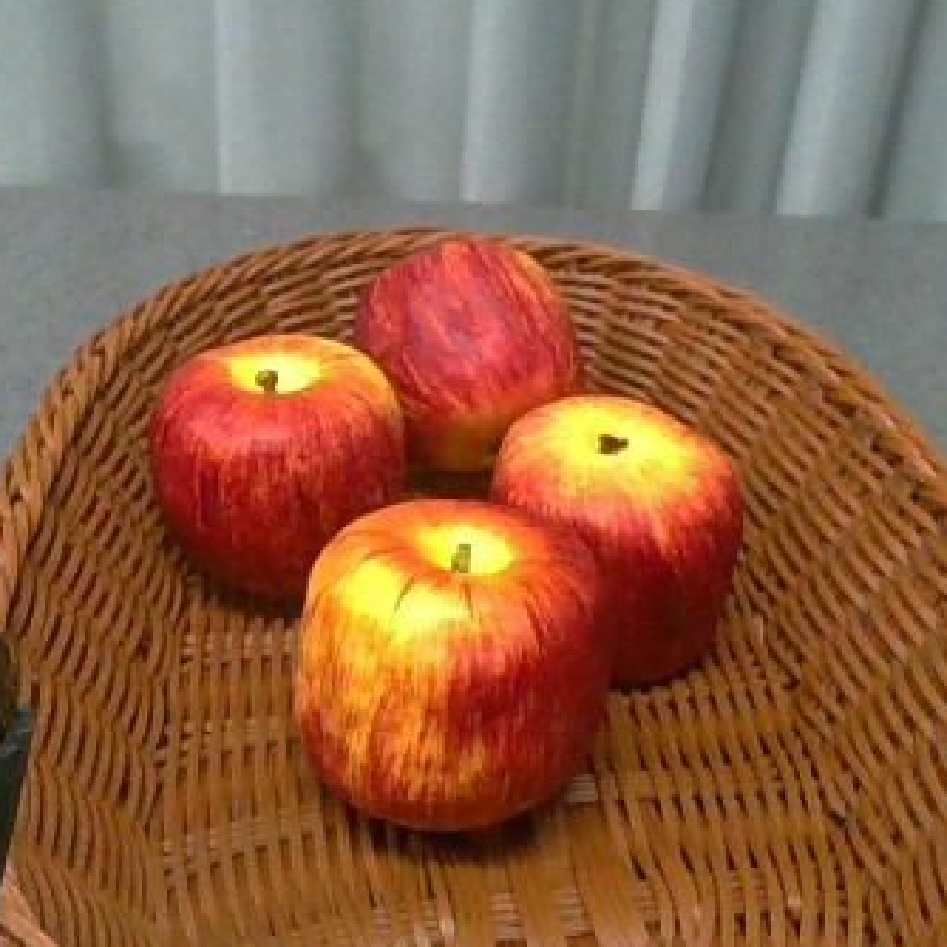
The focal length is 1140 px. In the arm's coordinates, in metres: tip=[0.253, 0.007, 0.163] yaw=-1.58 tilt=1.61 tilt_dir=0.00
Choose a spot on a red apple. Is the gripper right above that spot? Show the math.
Red apple: pixel (616, 469)
Where the gripper would land: below the picture
Offset right in the picture ≈ 0.055 m
Offset up in the picture ≈ 0.163 m
Picture right, in the arm's axes = (cos(yaw), sin(yaw)) = (cos(-1.58), sin(-1.58)) = (-0.009, -1.000)
Picture up, in the arm's axes = (-sin(yaw), cos(yaw)) = (1.000, -0.009)
Move = offset right × picture right + offset up × picture up = 0.055 × (-0.009, -1.000) + 0.163 × (1.000, -0.009) = (0.163, -0.056) m
Goal = tip + move = (0.253, 0.007) + (0.163, -0.056) = (0.416, -0.049) m
Distance to move = √(0.163² + (-0.056)²) = 0.172 m
Lined up (within 0.02 m)? 0.172 ≥ 0.02, so no
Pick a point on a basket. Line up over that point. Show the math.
Basket: pixel (755, 888)
Where the gripper would land: below the picture
Offset right in the picture ≈ 0.078 m
Offset up in the picture ≈ 0.088 m
Picture right, in the arm's axes = (cos(yaw), sin(yaw)) = (cos(-1.58), sin(-1.58)) = (-0.009, -1.000)
Picture up, in the arm's axes = (-sin(yaw), cos(yaw)) = (1.000, -0.009)
Move = offset right × picture right + offset up × picture up = 0.078 × (-0.009, -1.000) + 0.088 × (1.000, -0.009) = (0.087, -0.079) m
Goal = tip + move = (0.253, 0.007) + (0.087, -0.079) = (0.340, -0.072) m
Distance to move = √(0.087² + (-0.079)²) = 0.118 m
Lined up before the move (within 0.02 m)? 0.118 ≥ 0.02, so no
